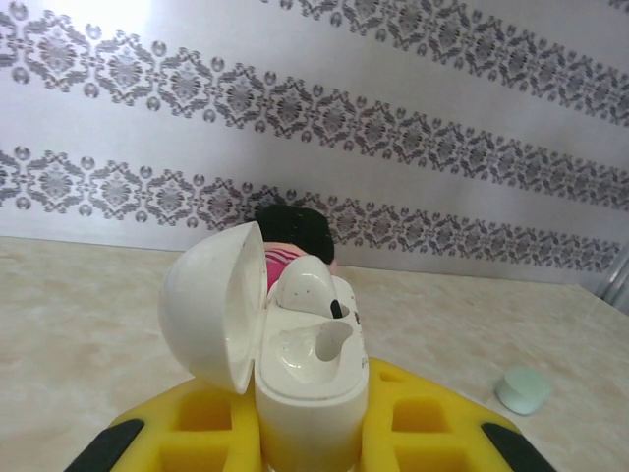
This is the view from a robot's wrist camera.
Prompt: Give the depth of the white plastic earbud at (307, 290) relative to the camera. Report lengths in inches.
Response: I'd say 3.3 in.

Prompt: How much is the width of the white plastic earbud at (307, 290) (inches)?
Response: Roughly 0.5 in.

